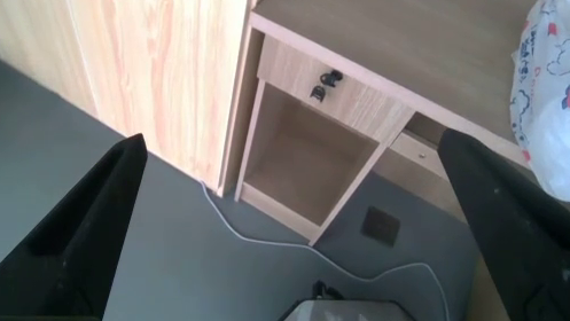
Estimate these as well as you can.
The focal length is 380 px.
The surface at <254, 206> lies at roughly 120.6cm from the camera.
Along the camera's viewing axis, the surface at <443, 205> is 135.7cm out.
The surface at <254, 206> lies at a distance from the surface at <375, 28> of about 71.0cm.
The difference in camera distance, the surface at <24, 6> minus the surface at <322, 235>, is -31.6cm.
